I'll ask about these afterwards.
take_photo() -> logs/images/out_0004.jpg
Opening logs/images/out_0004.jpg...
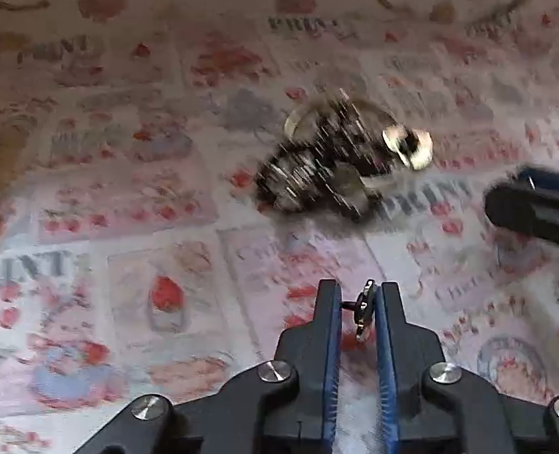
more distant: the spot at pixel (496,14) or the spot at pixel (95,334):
The spot at pixel (496,14)
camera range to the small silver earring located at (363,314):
4.9 inches
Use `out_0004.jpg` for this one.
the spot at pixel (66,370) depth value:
4.4 inches
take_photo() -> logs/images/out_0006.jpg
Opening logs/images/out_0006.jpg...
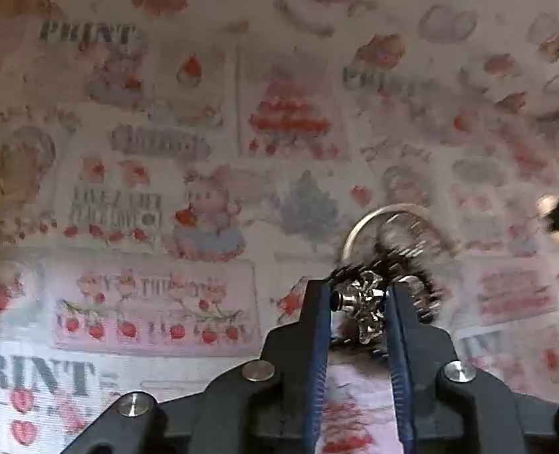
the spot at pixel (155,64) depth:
7.3 inches
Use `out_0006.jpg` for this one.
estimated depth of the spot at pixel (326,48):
8.5 inches
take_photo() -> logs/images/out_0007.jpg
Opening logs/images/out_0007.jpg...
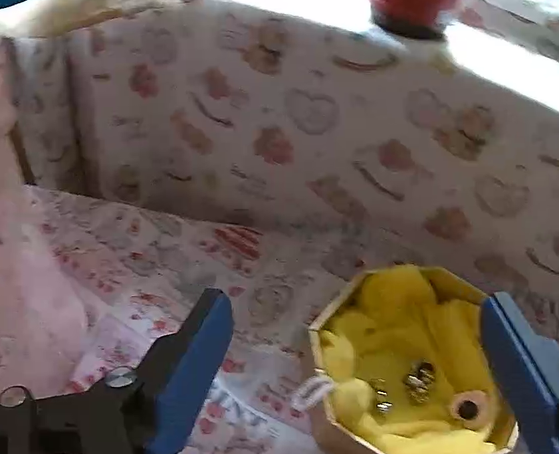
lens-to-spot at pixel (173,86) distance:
11.7 inches
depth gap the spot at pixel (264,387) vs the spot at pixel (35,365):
1.7 inches
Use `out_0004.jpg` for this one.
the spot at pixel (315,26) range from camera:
10.2 inches
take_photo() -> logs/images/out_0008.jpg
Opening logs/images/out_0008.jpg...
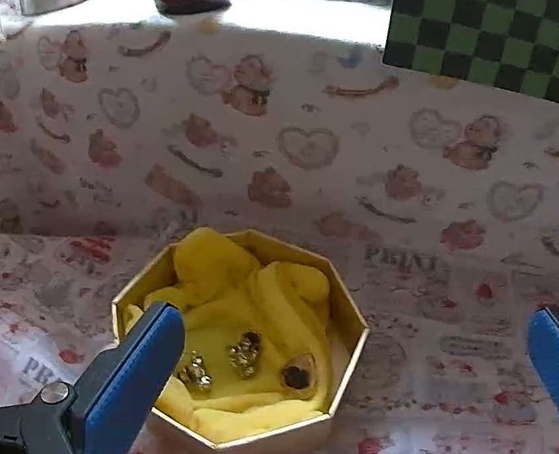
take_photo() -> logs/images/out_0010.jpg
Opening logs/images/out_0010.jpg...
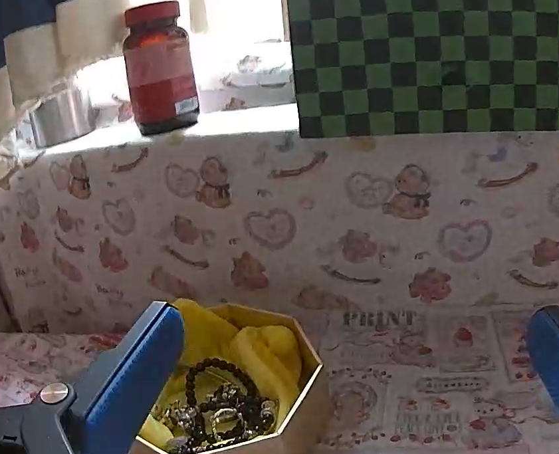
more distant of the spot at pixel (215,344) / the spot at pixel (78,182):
The spot at pixel (78,182)
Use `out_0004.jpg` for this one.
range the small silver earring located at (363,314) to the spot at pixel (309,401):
2.2 inches
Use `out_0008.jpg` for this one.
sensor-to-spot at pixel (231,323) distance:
8.7 inches
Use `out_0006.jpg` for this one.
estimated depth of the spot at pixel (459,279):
7.1 inches
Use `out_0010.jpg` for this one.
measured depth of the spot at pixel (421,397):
8.3 inches
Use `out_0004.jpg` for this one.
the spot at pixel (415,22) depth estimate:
11.3 inches
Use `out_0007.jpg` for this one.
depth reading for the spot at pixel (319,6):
9.1 inches
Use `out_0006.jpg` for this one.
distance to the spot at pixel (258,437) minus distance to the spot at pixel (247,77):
-5.2 inches
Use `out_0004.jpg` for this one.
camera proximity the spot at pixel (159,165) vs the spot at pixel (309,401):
The spot at pixel (309,401)
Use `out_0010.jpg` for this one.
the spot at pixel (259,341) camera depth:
9.6 inches
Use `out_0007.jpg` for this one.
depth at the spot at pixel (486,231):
9.8 inches
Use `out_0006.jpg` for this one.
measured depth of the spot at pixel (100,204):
5.7 inches
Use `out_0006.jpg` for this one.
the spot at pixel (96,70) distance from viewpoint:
6.8 inches
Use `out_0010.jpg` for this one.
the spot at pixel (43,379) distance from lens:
11.0 inches
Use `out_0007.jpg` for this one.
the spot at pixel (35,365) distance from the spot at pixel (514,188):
11.3 inches
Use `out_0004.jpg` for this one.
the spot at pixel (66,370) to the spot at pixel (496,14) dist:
15.7 inches
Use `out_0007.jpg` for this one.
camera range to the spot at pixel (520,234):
9.3 inches
